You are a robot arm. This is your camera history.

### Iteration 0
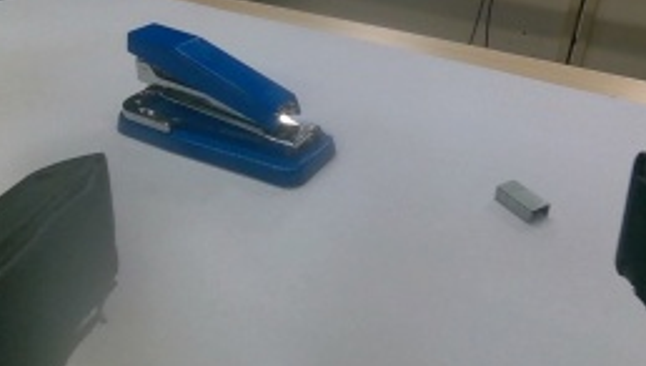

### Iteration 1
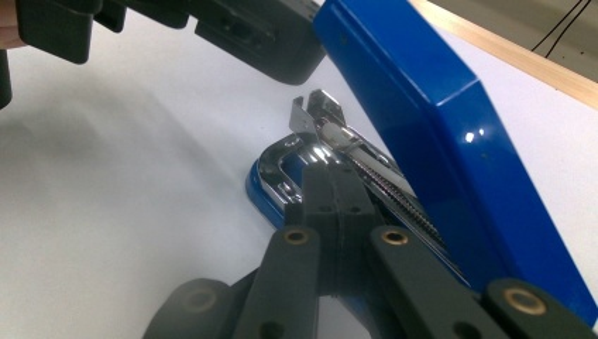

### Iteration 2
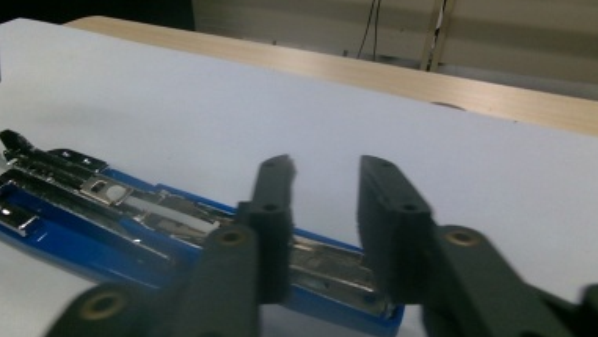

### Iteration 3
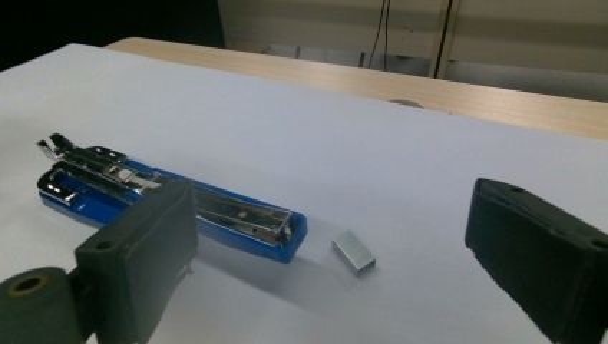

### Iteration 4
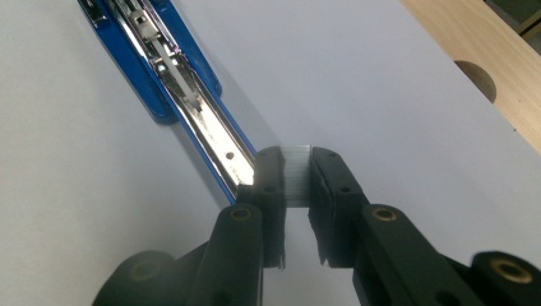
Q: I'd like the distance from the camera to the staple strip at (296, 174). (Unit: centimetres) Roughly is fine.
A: It's 10 cm away.
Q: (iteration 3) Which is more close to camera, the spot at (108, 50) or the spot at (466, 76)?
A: The spot at (108, 50), by the look of it.
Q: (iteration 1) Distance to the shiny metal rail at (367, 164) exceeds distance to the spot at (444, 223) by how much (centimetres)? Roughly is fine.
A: Just about 3 cm.
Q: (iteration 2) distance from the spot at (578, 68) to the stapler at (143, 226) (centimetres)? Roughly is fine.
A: Around 143 cm.
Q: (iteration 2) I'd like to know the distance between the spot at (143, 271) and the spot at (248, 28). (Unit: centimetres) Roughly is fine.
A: approx 148 cm
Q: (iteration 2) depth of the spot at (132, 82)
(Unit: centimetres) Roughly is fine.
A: Around 30 cm.
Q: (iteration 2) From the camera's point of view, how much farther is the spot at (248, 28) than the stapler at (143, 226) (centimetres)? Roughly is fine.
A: Close to 132 cm.
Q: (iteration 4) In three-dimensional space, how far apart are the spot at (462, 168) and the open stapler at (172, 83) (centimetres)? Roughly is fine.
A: Straight line: 20 cm.
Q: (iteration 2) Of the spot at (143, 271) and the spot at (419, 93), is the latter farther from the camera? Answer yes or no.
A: Yes
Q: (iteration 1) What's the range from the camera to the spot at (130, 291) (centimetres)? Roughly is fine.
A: Around 10 cm.
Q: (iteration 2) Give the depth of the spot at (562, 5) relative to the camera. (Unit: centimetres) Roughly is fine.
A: Roughly 104 cm from the viewpoint.
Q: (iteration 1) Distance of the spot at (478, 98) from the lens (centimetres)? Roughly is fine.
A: About 7 cm from the camera.
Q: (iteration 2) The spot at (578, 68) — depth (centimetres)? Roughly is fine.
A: Close to 112 cm.
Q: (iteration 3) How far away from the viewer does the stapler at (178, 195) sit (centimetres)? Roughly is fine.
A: It's about 8 cm away.
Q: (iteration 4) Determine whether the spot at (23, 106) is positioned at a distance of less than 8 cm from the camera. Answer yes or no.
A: No
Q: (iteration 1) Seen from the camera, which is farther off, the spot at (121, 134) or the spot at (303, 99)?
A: The spot at (121, 134).
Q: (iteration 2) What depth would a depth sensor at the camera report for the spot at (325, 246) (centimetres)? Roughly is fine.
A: 11 cm, roughly.
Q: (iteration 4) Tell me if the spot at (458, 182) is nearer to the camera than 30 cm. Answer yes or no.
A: Yes
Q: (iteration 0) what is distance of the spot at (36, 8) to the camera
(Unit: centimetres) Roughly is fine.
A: Looks like 54 cm.
